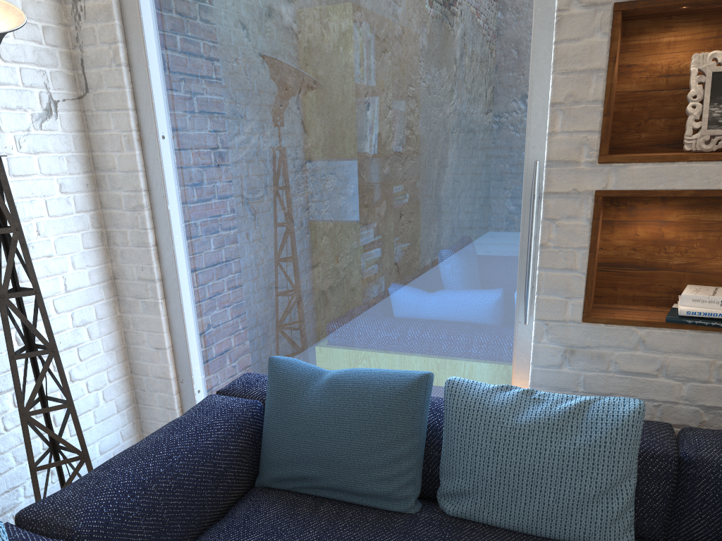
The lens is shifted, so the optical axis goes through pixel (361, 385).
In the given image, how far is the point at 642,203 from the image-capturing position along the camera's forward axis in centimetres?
179

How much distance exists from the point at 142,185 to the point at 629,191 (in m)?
1.81

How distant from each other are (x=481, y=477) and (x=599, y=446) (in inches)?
12.1

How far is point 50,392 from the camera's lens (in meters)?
2.44

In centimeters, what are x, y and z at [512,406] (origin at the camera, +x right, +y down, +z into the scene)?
(40, 6, 162)

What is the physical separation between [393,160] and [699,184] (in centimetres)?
97

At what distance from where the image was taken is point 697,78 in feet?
5.15

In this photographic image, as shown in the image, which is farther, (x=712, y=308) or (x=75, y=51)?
(x=75, y=51)

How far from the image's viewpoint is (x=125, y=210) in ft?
8.27

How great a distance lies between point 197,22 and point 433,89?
93cm

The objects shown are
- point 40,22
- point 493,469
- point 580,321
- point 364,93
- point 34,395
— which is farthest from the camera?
point 40,22

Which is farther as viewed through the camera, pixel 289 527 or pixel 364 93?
pixel 364 93

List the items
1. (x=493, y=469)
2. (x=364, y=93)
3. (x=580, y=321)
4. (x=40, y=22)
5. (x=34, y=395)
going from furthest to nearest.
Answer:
1. (x=40, y=22)
2. (x=364, y=93)
3. (x=34, y=395)
4. (x=580, y=321)
5. (x=493, y=469)

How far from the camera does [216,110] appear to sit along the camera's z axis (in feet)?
7.60

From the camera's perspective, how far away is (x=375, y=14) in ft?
6.51

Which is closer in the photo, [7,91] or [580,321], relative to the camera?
[580,321]

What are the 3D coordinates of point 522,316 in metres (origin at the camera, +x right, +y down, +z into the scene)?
(0.55, -0.23, 2.08)

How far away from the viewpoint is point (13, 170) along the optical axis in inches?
86.3

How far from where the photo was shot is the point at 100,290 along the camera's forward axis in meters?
2.62

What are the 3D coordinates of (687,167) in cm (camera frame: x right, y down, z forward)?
(84, -56, 157)

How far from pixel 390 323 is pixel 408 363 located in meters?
0.17

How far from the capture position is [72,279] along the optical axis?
8.13 ft

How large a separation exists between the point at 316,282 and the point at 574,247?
40.3 inches
